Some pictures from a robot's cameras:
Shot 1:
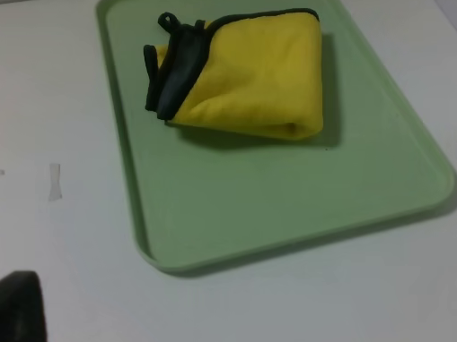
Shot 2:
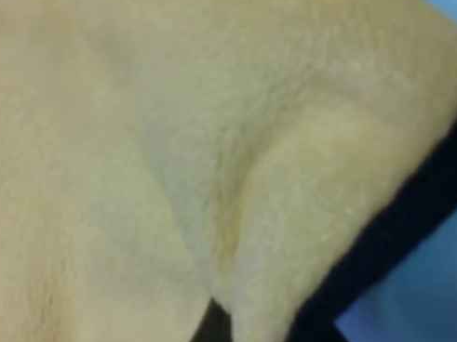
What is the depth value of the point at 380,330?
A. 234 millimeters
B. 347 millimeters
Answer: A.
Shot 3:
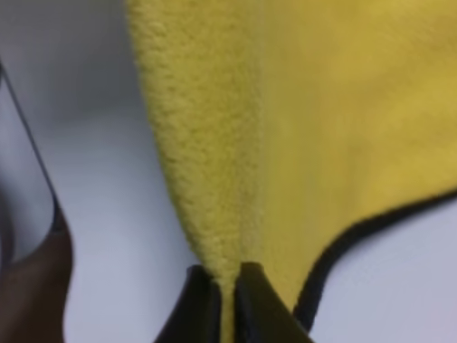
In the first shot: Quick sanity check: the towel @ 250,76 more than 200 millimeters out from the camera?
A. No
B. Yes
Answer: B.
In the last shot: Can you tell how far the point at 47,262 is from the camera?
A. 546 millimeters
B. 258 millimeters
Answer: B.
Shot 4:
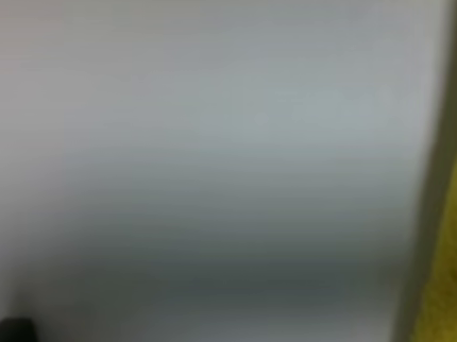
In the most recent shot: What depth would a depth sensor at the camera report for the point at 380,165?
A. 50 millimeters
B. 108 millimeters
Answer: B.
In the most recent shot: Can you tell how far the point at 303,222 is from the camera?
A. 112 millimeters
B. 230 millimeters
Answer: A.
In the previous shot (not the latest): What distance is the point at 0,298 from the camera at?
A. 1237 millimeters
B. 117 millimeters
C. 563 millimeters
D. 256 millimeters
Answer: D.
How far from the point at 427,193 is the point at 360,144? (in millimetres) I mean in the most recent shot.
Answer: 15 millimeters.
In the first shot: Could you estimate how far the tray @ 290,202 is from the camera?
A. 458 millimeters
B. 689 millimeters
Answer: A.
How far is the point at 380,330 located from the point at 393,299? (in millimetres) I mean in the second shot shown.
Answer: 14 millimeters.
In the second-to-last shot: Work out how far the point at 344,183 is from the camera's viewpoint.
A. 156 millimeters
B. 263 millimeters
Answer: B.
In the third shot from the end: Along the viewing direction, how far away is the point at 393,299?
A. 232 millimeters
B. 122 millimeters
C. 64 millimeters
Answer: A.
